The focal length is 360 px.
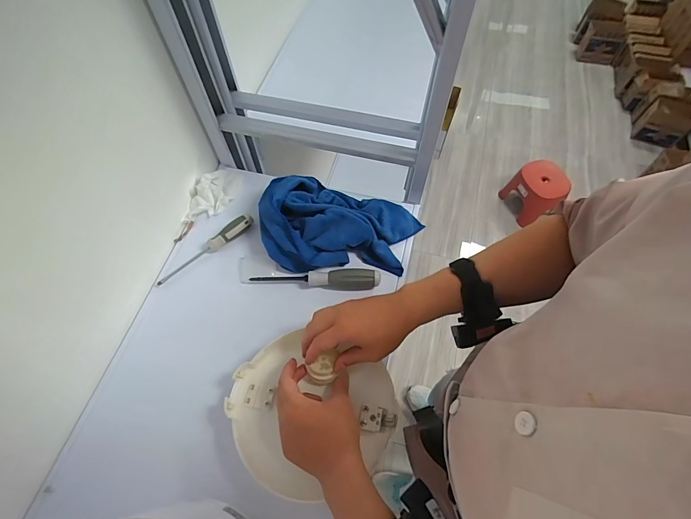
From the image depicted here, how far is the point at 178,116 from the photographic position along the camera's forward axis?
0.614 meters

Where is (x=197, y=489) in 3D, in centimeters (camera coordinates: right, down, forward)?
(-18.9, 29.2, 46.2)

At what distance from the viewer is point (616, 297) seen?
23.2 centimetres

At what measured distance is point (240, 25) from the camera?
31.90 inches

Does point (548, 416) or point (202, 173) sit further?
point (202, 173)

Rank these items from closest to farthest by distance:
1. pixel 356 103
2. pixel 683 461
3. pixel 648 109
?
pixel 683 461, pixel 356 103, pixel 648 109

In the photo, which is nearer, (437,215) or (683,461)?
(683,461)

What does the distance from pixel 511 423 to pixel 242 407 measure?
0.349m

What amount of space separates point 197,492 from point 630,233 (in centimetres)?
54.0

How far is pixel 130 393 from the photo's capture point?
0.522 metres

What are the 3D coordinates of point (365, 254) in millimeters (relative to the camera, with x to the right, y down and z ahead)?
(35, -9, 621)

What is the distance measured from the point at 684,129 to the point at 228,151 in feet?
8.102

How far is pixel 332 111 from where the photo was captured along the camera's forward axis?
65.7cm

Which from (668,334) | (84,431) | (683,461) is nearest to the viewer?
(683,461)

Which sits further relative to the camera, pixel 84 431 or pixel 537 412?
pixel 84 431

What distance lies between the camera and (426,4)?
407 millimetres

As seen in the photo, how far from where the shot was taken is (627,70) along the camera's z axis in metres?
2.134

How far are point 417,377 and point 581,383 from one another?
1.302m

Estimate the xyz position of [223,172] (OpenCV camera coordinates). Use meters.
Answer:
(-0.241, -0.172, 0.714)

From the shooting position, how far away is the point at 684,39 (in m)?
1.984

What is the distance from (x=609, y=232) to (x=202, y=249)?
58.6 cm

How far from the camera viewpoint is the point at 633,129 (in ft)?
6.759

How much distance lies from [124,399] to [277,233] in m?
0.326
